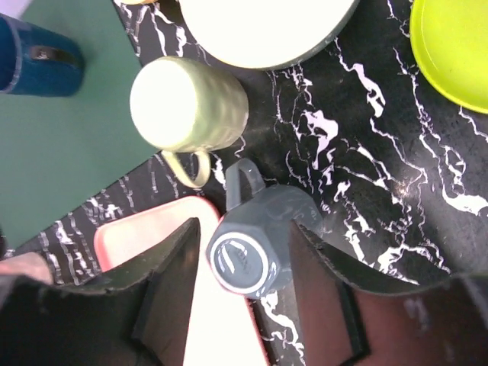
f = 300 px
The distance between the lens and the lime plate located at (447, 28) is 22.9 centimeters.
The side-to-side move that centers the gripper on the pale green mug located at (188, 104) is 4.5 centimeters left.
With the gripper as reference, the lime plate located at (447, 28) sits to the right.
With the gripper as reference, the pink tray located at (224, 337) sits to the left.
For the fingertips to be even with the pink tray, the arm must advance 1.5 centimeters.
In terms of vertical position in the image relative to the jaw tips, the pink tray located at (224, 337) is further down.
